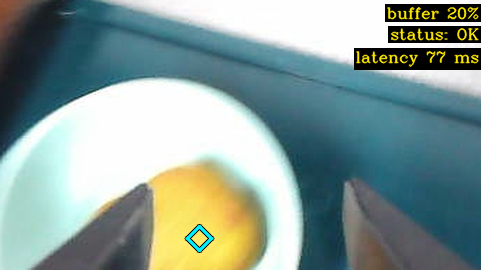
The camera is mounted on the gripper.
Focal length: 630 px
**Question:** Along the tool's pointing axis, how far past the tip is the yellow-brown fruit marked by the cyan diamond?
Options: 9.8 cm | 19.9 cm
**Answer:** 9.8 cm

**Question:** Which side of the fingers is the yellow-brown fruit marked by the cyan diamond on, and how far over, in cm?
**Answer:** left by 1.8 cm

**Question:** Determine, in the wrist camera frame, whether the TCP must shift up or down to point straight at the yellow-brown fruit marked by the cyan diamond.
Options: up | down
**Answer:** down

